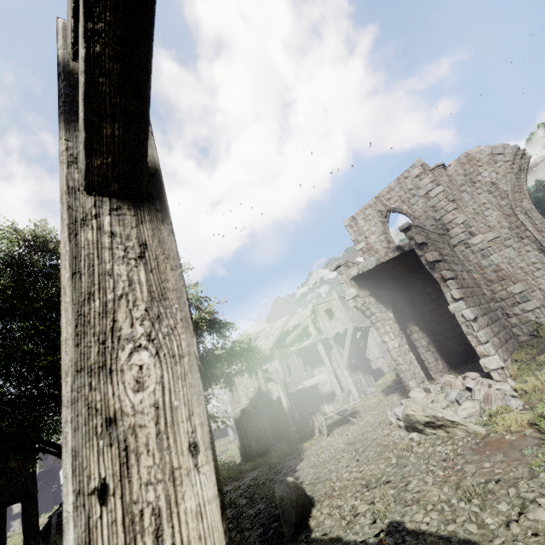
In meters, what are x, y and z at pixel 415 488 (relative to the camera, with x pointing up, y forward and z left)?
(-4.60, 5.81, -3.04)

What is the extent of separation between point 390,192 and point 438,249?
621 centimetres

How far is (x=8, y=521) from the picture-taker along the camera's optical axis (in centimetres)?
3619

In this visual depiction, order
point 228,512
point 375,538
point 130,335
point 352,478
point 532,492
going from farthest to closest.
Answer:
1. point 228,512
2. point 352,478
3. point 375,538
4. point 532,492
5. point 130,335

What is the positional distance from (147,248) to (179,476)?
1.83ft

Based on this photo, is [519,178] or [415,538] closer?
[415,538]

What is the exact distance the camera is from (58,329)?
7480mm

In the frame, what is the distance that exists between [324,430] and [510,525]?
36.0ft

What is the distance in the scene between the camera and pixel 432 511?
4.96 m

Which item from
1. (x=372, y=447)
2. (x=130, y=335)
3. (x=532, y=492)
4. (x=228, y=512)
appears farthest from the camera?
(x=228, y=512)

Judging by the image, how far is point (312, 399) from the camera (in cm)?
2256

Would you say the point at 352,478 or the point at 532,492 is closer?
the point at 532,492

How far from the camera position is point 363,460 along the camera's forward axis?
8.55 metres

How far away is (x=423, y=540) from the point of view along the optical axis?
4457mm

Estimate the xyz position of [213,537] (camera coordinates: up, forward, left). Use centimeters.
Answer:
(-52, 53, 11)

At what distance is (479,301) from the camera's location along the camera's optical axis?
39.1ft

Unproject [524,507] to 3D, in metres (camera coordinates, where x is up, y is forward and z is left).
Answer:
(-3.61, 4.20, -3.89)

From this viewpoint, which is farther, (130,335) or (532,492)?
(532,492)

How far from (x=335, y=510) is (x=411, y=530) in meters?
2.24

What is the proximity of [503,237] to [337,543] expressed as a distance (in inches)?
577

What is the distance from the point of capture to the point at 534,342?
36.9ft

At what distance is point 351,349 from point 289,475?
51.6 ft

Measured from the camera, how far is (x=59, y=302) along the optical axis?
810cm
